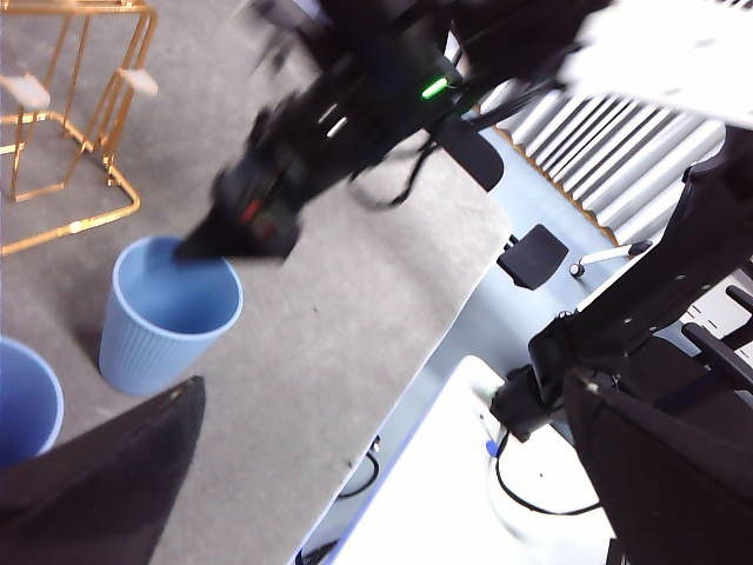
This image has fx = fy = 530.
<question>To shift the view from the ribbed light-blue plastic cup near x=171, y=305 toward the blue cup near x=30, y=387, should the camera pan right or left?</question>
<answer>Left.</answer>
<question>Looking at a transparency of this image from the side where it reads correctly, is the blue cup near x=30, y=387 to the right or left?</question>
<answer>Left.</answer>
